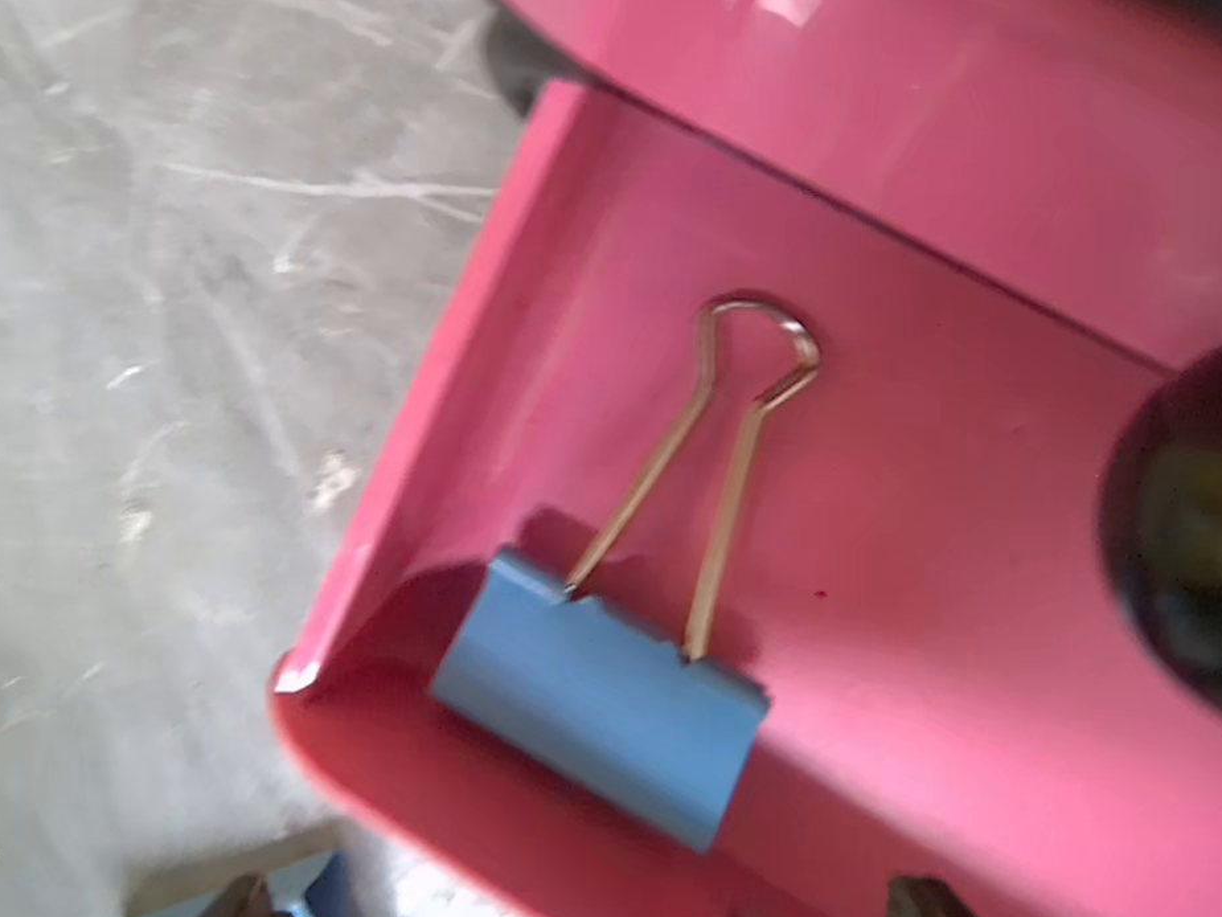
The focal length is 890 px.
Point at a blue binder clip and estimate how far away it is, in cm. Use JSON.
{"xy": [557, 672], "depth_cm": 15.1}
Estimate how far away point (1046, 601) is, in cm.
15.1
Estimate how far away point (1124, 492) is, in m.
0.07
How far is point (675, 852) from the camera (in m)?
0.15
